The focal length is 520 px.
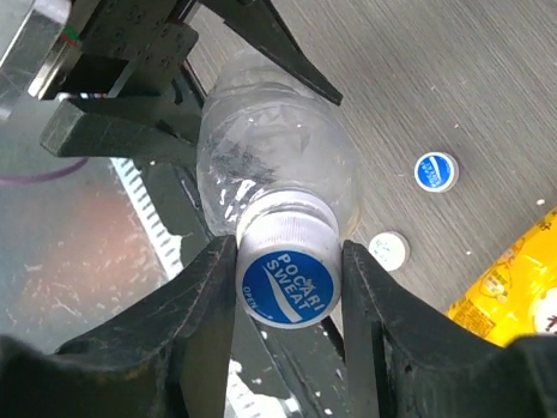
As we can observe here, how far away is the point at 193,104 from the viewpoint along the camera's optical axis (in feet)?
1.654

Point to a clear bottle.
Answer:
(266, 149)

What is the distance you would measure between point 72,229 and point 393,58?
40.6cm

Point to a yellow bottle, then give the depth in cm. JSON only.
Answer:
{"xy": [555, 261], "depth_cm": 30.4}

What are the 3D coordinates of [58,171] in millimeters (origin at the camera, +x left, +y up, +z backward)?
(237, 40, -565)

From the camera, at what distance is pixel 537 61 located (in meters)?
0.350

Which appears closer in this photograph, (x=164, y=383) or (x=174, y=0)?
(x=164, y=383)

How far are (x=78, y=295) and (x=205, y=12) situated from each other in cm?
34.3

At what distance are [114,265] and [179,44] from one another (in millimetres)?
367

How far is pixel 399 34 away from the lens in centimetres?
39.9

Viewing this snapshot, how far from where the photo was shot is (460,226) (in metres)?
0.383

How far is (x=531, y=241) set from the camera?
1.034 feet

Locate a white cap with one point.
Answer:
(387, 252)

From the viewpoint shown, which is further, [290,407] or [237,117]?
[290,407]

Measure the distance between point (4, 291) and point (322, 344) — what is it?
44.8 cm

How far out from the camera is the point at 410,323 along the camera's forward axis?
8.4 centimetres

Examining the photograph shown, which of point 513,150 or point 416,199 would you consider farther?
point 416,199

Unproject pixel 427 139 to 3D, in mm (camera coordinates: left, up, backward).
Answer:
(-114, 53, -393)

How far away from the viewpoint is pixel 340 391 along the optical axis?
44.0cm

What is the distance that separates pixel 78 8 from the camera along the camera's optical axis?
17.9 cm

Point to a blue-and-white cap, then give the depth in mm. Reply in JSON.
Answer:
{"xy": [289, 283], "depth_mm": 137}
